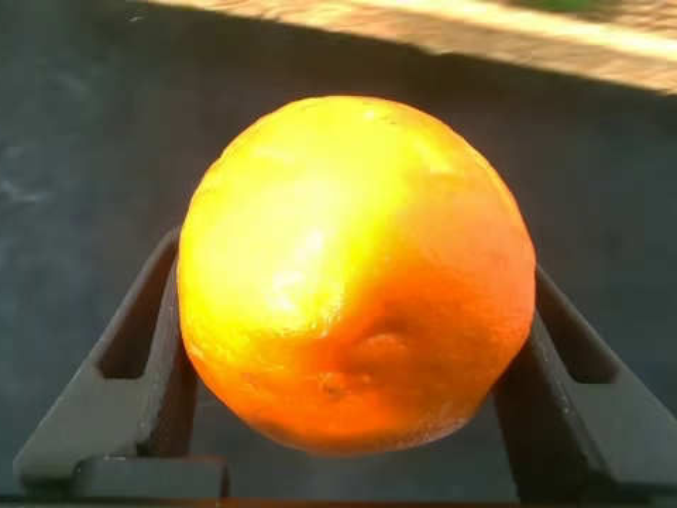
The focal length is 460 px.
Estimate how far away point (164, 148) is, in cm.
23.5
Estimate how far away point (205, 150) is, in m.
0.24
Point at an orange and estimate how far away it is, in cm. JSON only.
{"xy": [357, 254], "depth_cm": 6.6}
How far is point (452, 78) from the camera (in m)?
0.24
